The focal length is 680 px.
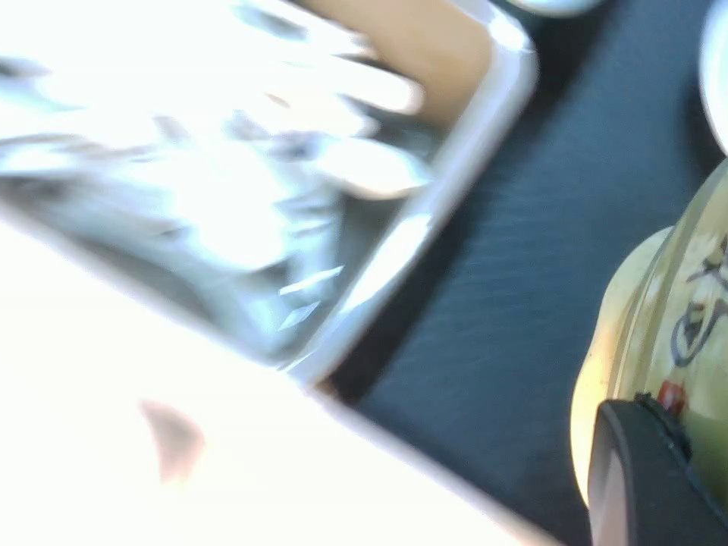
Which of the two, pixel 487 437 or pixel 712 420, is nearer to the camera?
pixel 712 420

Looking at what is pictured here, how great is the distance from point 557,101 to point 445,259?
11.4cm

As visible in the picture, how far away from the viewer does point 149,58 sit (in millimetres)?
318

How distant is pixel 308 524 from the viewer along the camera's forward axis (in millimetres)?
340

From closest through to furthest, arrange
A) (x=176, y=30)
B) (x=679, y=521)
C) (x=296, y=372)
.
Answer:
(x=679, y=521) → (x=296, y=372) → (x=176, y=30)

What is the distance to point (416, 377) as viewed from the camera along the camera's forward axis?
35.6cm

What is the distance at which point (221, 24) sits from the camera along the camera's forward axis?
332 mm

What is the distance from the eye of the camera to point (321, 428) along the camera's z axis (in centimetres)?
34.2

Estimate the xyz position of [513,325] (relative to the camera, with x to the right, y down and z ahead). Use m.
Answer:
(0.080, 0.028, 0.363)

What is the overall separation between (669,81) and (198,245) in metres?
0.279

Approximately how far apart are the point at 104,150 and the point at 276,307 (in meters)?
0.111

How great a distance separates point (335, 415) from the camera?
1.139ft

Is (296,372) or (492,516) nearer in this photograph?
(296,372)

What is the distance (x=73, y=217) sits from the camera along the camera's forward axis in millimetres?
336

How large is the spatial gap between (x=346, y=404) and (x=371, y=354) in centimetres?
2.9

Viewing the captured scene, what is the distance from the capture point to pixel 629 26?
0.395 m

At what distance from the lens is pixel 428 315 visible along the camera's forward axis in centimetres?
36.3

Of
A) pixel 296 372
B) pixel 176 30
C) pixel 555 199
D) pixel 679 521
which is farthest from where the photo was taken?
pixel 555 199

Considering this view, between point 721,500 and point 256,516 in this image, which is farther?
point 256,516

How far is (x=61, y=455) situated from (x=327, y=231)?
148mm

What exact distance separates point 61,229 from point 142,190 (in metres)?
0.042

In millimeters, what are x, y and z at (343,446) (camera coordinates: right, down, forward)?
(-10, 86, 340)

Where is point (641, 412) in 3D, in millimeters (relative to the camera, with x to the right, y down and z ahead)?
(44, 22, 107)
